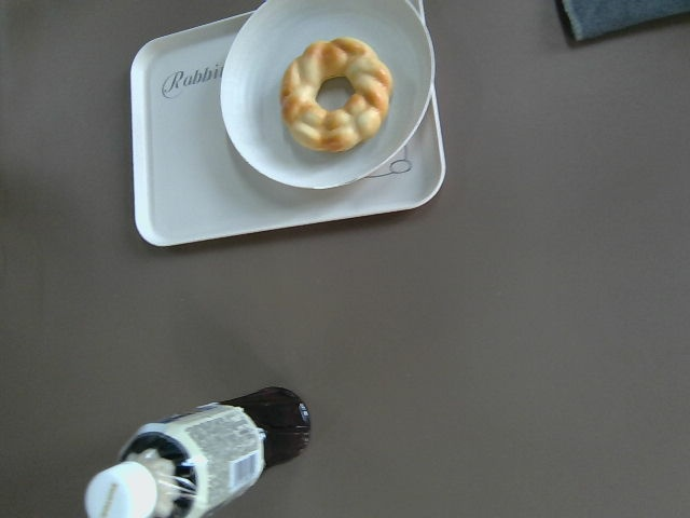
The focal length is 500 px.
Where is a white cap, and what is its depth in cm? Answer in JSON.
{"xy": [123, 491], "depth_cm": 24.0}
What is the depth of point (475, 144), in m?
0.424
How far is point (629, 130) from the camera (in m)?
0.393
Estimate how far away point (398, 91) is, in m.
0.440
